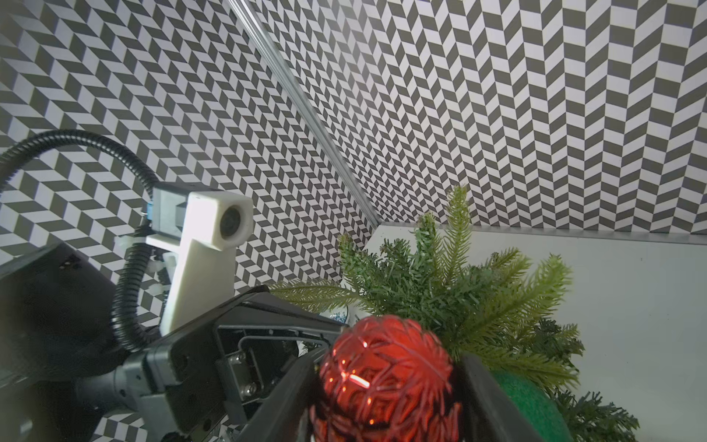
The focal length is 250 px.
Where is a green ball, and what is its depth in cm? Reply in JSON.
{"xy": [536, 406], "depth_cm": 12.7}
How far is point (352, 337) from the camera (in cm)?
7.9
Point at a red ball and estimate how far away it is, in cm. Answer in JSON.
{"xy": [386, 365], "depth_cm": 7.2}
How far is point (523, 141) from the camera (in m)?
0.45
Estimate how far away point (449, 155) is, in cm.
55.8
